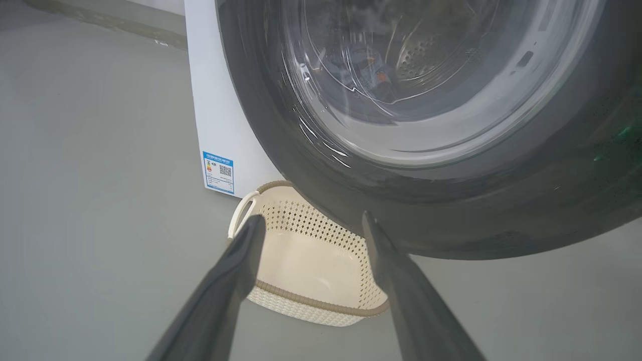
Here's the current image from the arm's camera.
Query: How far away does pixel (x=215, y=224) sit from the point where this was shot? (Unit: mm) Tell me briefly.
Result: 533 mm, roughly.
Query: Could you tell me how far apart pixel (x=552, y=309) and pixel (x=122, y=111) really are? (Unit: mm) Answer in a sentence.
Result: They're about 1277 mm apart.
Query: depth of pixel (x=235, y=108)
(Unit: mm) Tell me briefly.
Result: Somewhere near 419 mm.
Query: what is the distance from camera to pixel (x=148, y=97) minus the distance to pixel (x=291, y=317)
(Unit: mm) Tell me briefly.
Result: Looks like 356 mm.
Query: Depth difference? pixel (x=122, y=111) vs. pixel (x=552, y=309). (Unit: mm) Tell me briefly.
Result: Looks like 141 mm.
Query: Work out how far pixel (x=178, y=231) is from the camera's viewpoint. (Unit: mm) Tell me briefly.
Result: Maybe 499 mm.
